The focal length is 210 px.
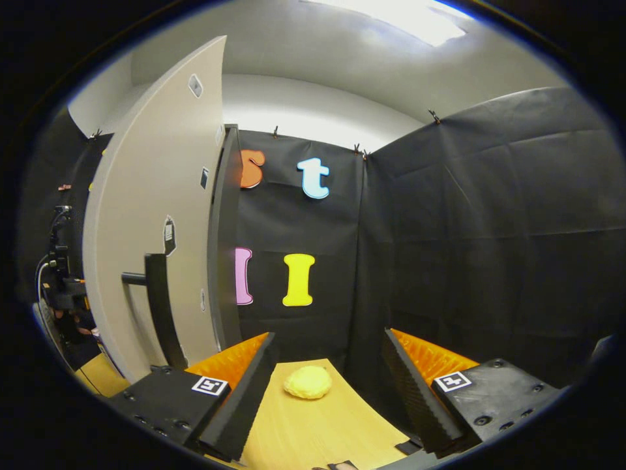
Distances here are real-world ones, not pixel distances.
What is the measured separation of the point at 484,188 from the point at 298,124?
45.45 inches

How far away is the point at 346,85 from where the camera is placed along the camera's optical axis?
138.8cm

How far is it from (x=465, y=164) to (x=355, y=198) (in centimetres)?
68.7

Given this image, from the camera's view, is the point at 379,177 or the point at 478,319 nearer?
the point at 478,319

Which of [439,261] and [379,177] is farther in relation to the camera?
[379,177]

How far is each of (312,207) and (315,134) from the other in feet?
1.914

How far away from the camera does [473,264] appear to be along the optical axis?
55.8 cm

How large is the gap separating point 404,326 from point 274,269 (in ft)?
2.250

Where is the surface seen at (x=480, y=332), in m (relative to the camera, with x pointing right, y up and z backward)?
(0.561, -0.375, -0.460)

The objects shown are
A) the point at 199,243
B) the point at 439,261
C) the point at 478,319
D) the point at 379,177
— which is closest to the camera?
the point at 199,243

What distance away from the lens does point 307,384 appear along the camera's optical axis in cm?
51.5

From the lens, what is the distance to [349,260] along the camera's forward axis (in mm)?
1130

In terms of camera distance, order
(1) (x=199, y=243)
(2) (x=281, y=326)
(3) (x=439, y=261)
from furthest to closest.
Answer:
(2) (x=281, y=326) → (3) (x=439, y=261) → (1) (x=199, y=243)

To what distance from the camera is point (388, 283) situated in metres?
0.933

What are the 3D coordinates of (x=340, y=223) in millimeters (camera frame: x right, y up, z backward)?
(153, 72, -1144)

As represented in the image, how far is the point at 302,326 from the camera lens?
0.991 m

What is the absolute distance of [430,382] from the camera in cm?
6.2

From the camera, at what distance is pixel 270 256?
0.990 meters

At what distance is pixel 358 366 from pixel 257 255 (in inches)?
35.95

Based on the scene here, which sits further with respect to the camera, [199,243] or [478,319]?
[478,319]

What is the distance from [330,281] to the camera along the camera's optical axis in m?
1.075

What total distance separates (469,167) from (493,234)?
0.310 meters

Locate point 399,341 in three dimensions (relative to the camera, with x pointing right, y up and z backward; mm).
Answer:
(56, -80, -112)
